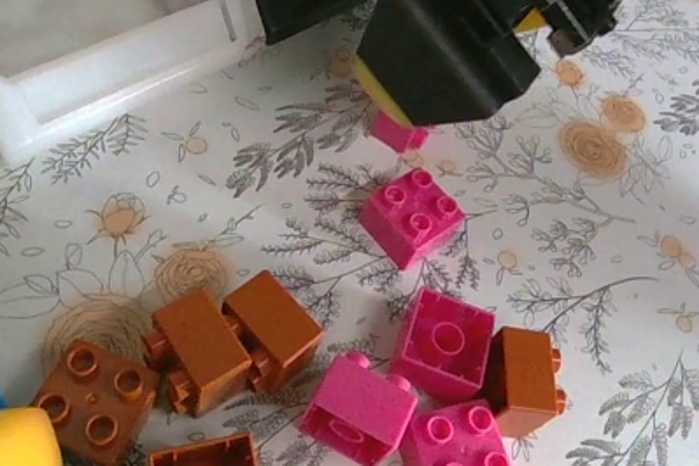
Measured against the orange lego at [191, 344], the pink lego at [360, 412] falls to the right in the image.
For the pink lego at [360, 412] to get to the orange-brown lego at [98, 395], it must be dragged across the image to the left.
